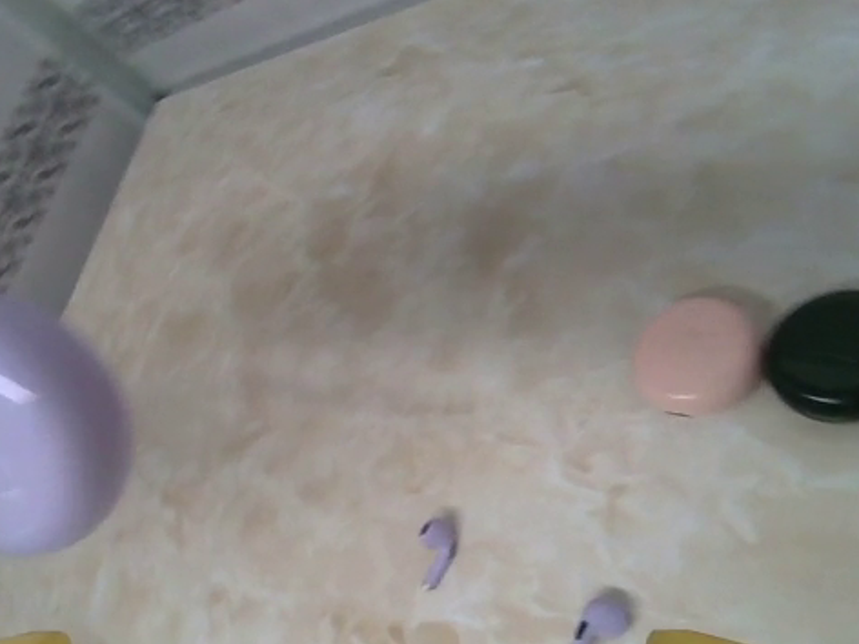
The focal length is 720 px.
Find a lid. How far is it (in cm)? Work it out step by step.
Location: (847, 357)
Edge pixels: (846, 291), (846, 421)
Span in pixels = 421 − 291 = 130 px
Real span ≈ 4.7 cm
Depth = focal length × real span ÷ span in pixels = 720 × 4.7 ÷ 130 = 26.0 cm
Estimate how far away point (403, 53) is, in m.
0.52
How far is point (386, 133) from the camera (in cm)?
49.1
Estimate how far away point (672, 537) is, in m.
0.28
